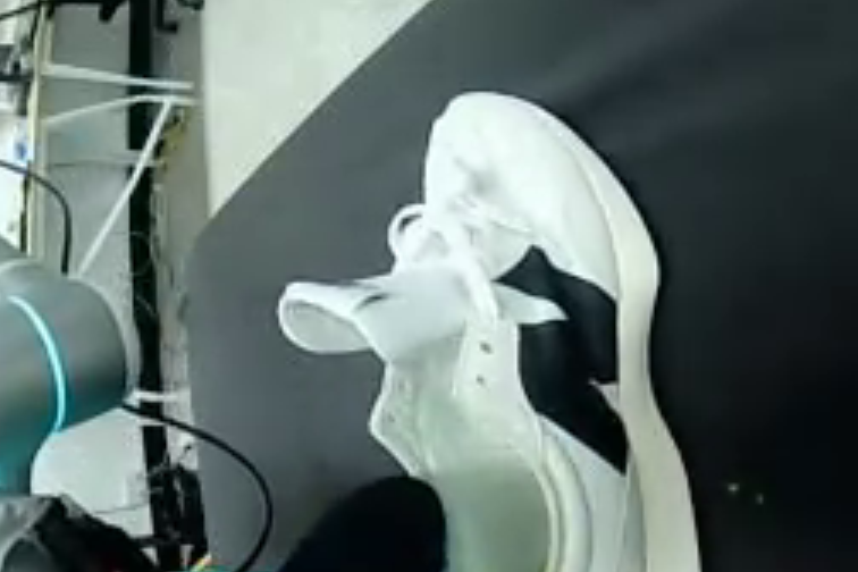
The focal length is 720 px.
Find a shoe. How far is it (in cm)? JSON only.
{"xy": [502, 325], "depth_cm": 29.3}
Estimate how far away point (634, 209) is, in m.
0.322
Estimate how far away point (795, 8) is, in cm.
24.3
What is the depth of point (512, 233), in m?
0.313
